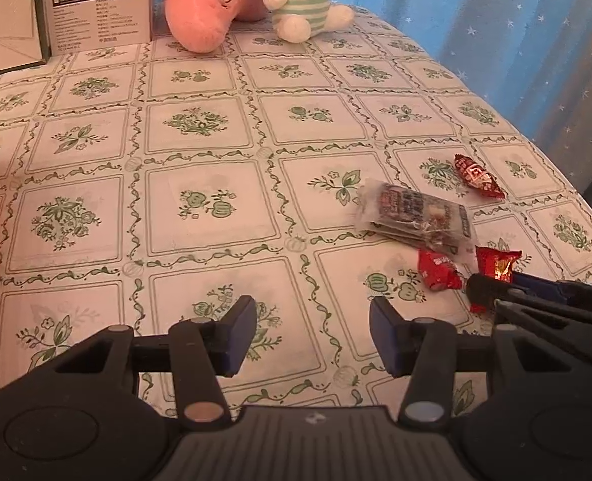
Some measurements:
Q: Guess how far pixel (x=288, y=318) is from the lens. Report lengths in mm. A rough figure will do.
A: 204 mm
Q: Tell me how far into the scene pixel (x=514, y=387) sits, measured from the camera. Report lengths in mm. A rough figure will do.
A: 62 mm
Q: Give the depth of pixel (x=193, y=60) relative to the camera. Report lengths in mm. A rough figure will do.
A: 363 mm
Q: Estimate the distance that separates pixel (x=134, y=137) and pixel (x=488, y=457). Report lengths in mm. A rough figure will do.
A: 300 mm
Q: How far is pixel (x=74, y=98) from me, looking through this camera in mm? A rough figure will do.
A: 302 mm
